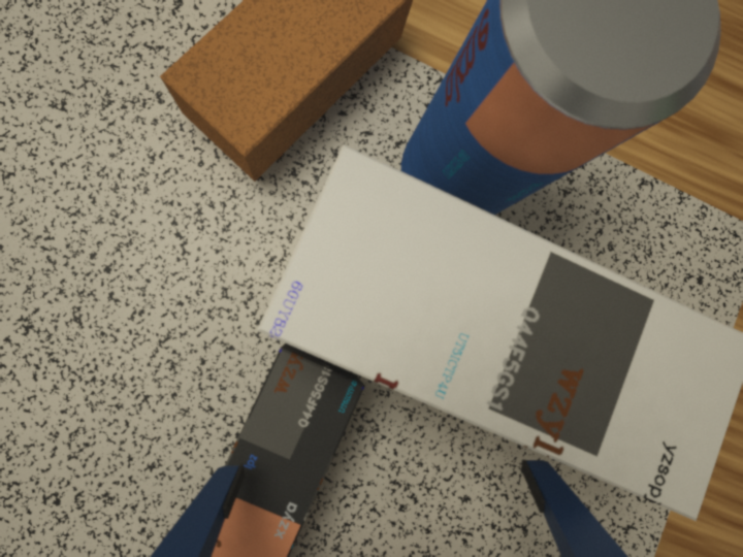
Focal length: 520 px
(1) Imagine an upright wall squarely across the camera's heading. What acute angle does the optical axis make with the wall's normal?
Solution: Roughly 82°
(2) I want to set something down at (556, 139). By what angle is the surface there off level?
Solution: Roughly 90°
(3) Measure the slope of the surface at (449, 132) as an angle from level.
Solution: Roughly 90°
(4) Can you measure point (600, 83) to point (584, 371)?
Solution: Roughly 79mm
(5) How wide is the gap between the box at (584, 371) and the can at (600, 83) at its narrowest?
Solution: Roughly 15mm
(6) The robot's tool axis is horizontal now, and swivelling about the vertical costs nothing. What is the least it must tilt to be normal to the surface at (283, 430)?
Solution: Roughly 90°
